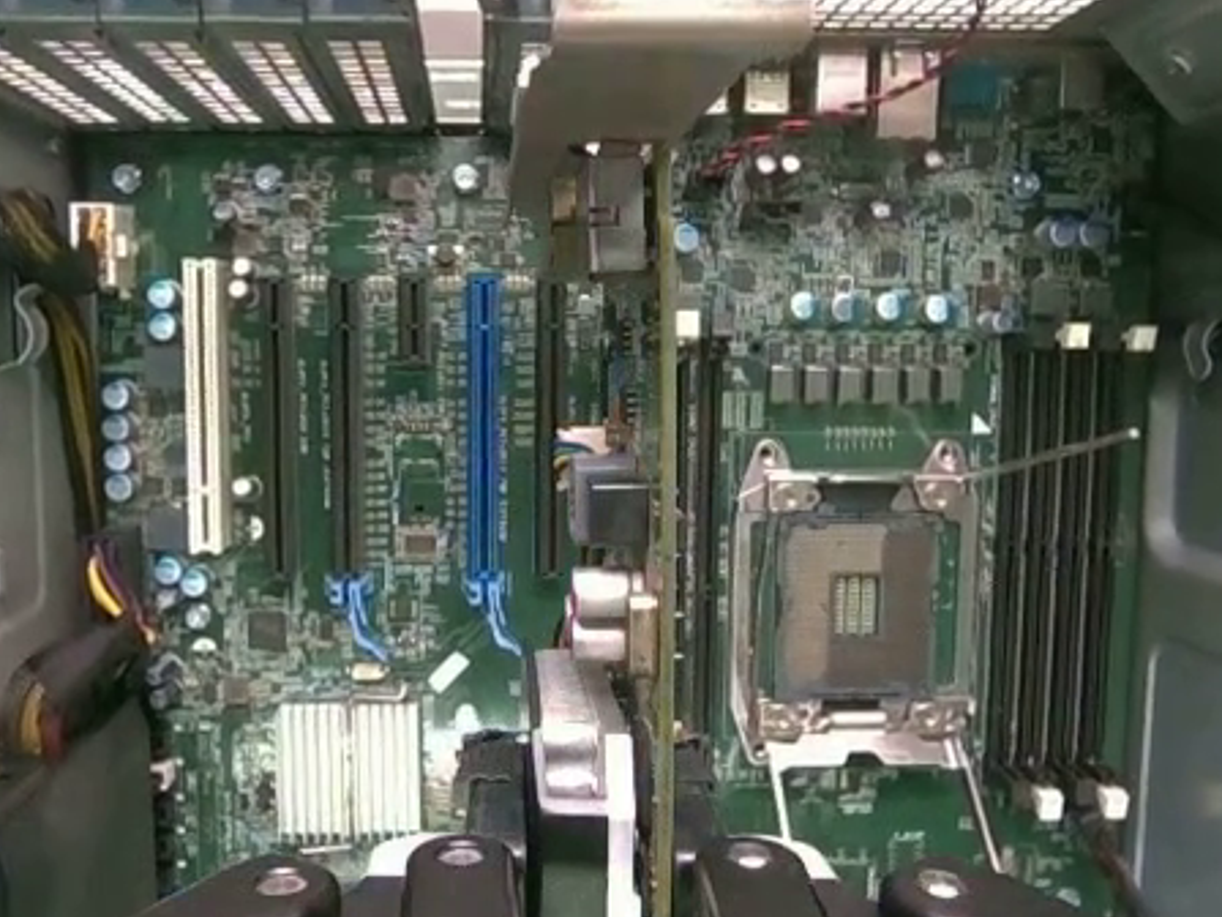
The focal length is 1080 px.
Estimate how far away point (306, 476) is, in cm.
32.7
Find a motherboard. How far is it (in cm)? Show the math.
Pixel: (372, 397)
Endpoints: (103, 465), (1131, 487)
Size in the image = sqrt((1131 - 103)^2 + (487 - 465)^2) = 1028 px
True size: about 31.6 cm
Distance = focal length * true size / size in the image = 1080 * 31.6 / 1028 = 33.2 cm
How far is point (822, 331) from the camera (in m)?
0.328
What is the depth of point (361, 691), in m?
0.332
